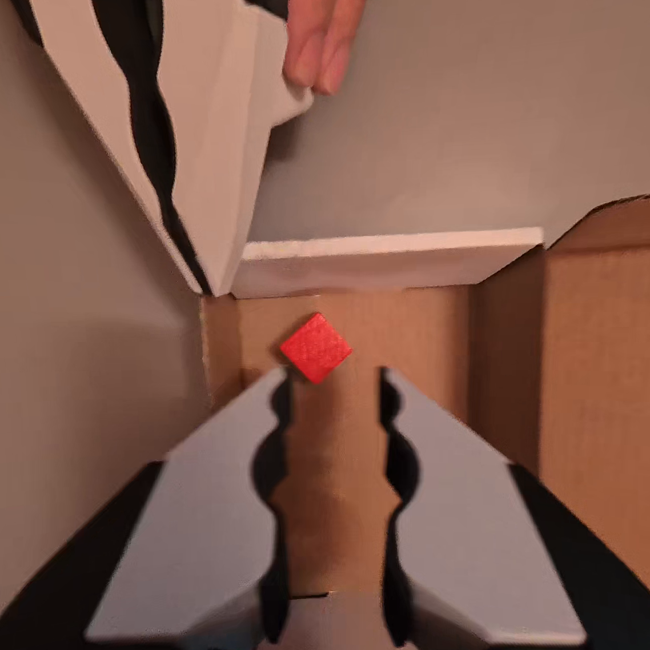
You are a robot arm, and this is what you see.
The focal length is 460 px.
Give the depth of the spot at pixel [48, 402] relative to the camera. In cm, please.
about 19.4 centimeters
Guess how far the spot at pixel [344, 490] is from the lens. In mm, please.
about 198 millimeters
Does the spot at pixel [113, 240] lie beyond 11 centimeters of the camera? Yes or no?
yes
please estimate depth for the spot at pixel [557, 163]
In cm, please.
about 20.2 centimeters
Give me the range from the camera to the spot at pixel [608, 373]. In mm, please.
about 133 millimeters
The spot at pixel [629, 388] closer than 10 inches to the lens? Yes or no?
yes
